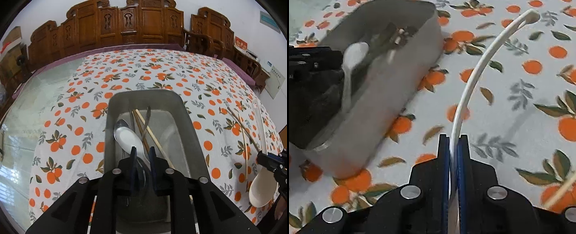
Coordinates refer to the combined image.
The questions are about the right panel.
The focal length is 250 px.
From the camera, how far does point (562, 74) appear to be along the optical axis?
23.0cm

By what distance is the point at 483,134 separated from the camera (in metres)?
0.21

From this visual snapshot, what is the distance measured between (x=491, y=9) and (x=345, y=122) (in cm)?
25.7

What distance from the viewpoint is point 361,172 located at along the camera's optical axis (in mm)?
217

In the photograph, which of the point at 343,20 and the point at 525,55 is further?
the point at 343,20

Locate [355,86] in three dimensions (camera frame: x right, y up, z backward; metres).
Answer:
(-0.087, 0.033, -0.273)

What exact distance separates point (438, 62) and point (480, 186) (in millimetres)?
211

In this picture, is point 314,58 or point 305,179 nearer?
point 314,58

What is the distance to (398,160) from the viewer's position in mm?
217

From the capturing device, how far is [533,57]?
0.25 metres

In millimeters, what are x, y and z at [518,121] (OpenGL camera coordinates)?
(76, -5, -213)

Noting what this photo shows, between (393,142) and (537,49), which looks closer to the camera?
(393,142)

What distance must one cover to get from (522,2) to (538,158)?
24.5cm

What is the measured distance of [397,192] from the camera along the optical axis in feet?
0.27

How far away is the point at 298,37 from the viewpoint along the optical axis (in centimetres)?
40.7

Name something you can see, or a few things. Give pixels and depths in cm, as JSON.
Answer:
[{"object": "white fork", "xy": [356, 53], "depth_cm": 28.2}]

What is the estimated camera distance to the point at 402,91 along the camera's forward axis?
238mm

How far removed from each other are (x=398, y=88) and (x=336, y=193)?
115 mm
